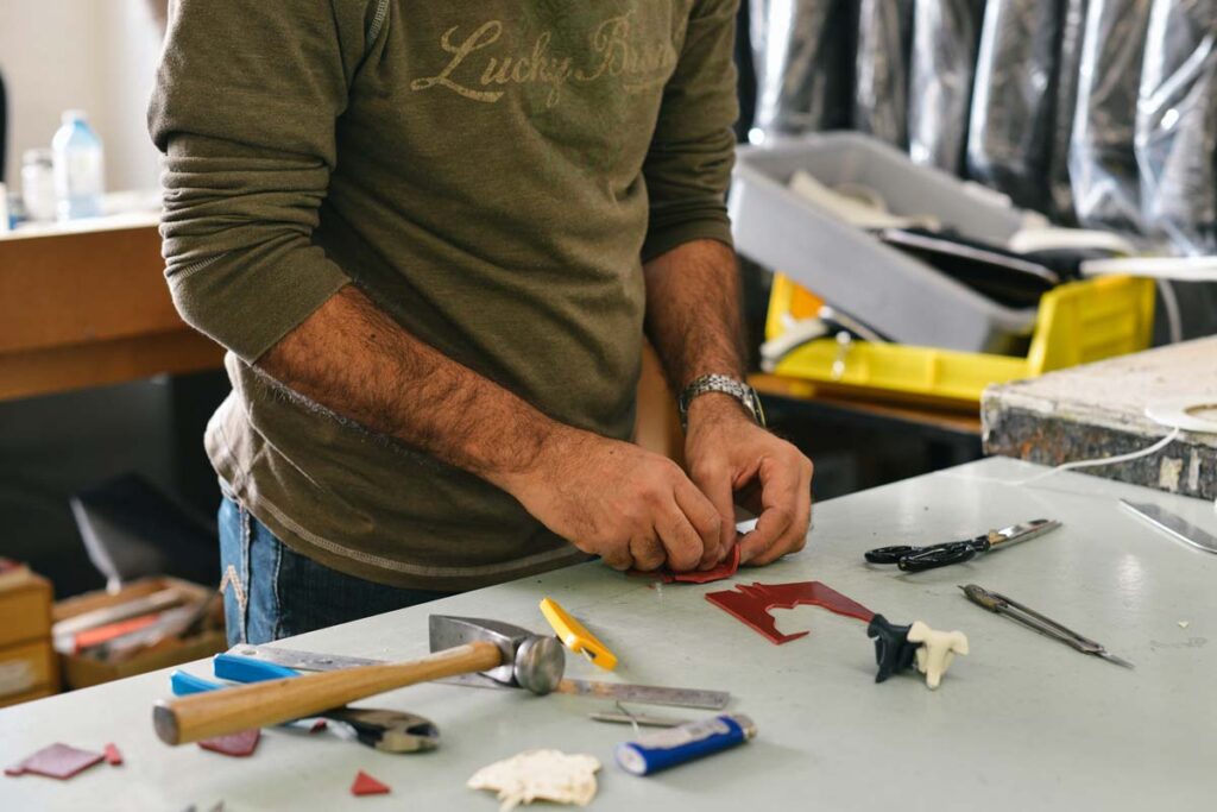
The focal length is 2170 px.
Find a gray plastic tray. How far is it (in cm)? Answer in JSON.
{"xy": [862, 255], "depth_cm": 263.8}
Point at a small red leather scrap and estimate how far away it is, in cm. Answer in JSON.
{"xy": [782, 598], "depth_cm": 149.8}
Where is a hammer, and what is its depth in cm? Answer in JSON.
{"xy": [367, 680], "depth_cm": 128.6}
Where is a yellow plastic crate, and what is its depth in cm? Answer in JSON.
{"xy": [963, 372], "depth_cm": 258.0}
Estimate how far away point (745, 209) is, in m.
2.78
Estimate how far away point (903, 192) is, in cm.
296.8
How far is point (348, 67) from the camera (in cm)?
153.1
